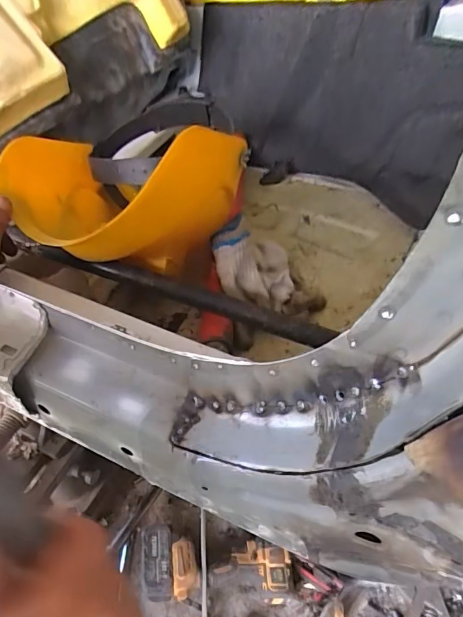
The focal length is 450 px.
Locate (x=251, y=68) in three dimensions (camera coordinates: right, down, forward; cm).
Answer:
(1.4, -37.0, 92.4)

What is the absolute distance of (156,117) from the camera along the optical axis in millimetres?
758

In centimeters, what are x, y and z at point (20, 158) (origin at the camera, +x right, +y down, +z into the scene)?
(-26.5, -16.7, 58.3)

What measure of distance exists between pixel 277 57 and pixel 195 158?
451mm

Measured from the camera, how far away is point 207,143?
1.816ft

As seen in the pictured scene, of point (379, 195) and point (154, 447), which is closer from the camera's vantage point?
point (154, 447)

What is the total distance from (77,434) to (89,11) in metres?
0.68

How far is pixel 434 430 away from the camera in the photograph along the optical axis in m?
0.23

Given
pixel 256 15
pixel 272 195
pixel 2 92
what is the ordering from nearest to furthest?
pixel 2 92, pixel 272 195, pixel 256 15

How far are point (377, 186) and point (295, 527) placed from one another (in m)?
0.65

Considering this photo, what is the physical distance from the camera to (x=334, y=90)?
0.89 m

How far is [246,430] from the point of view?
1.206ft

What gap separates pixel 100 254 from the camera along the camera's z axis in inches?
20.88

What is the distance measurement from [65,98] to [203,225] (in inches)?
12.90

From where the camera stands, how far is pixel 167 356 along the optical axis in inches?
15.77

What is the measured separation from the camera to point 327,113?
0.91 meters

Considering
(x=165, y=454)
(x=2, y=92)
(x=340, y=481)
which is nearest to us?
(x=340, y=481)

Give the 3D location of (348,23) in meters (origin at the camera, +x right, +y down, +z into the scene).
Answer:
(0.157, -0.394, 0.874)

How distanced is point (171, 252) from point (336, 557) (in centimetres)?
39.7

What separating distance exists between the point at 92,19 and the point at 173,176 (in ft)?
1.49

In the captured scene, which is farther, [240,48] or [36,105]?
[240,48]

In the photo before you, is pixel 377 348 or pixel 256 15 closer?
pixel 377 348

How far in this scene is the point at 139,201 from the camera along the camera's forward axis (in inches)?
18.77
